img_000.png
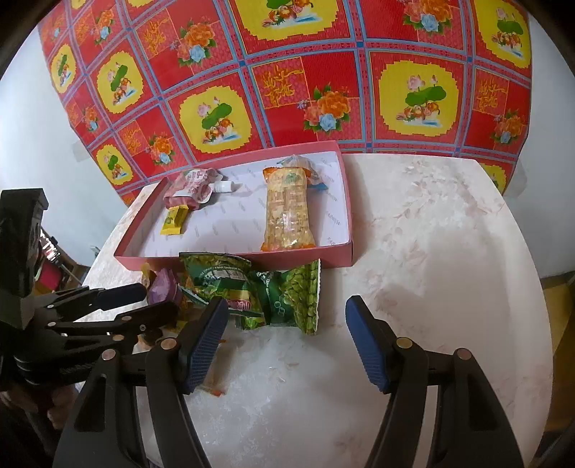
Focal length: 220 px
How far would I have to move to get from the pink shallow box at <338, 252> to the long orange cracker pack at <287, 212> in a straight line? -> About 64 millimeters, straight-line.
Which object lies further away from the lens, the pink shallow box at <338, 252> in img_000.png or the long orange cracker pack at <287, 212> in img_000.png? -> The long orange cracker pack, by depth.
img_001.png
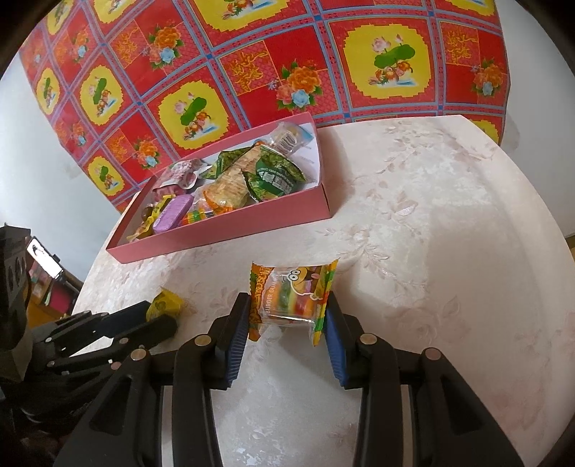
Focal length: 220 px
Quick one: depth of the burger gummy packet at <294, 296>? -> The burger gummy packet at <294, 296> sits about 112 millimeters away.
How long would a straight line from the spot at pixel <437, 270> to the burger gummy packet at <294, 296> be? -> About 89 millimeters.
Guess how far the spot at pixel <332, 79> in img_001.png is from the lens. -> About 226 millimeters from the camera.
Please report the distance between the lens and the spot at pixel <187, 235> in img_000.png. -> It's roughly 250 millimeters from the lens.
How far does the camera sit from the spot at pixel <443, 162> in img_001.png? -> I'd say 159 millimeters.
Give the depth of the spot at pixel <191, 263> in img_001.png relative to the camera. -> It's roughly 190 millimeters from the lens.
